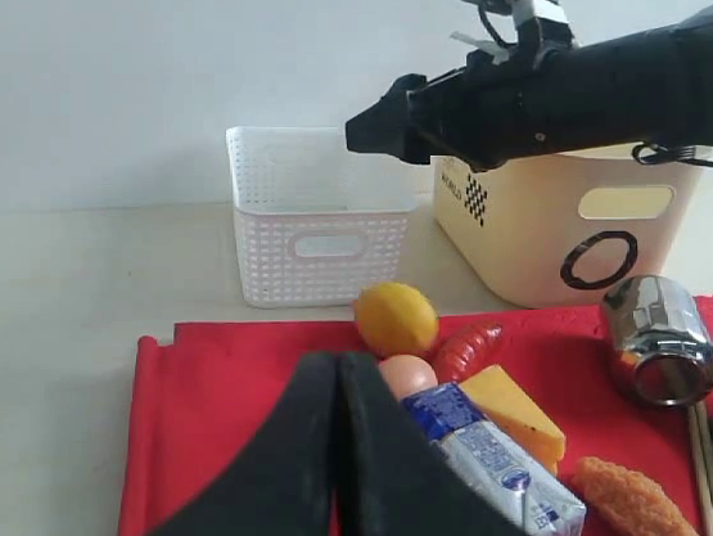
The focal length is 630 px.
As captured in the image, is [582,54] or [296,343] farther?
[296,343]

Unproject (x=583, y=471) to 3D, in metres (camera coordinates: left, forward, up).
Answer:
(-0.127, 0.369, -0.113)

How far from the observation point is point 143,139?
62.5 cm

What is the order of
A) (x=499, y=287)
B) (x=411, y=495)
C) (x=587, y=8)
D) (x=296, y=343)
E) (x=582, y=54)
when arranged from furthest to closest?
(x=587, y=8)
(x=499, y=287)
(x=296, y=343)
(x=582, y=54)
(x=411, y=495)

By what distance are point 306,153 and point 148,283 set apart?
0.224m

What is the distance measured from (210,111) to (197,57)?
2.17 inches

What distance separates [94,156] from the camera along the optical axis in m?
0.620

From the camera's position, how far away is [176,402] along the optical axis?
399 mm

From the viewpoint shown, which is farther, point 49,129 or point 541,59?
point 49,129

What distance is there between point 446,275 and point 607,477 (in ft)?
0.836

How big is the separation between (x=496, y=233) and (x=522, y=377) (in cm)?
13.3

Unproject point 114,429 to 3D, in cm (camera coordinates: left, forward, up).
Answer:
(14.8, 39.1, -9.9)

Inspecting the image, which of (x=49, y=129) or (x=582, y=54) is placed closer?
(x=582, y=54)

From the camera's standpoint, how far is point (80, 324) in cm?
47.9

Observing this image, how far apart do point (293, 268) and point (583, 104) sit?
0.248 meters

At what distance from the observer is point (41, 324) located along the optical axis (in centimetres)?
47.5

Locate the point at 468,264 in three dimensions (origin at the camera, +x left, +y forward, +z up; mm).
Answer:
(-106, 608, 4)

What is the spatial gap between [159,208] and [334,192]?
0.616 feet

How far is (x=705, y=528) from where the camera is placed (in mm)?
356

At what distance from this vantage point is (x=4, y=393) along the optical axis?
1.344ft

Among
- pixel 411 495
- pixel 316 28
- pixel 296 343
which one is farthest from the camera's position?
pixel 316 28

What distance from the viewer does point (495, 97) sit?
0.373 metres

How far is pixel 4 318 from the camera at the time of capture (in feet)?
1.565
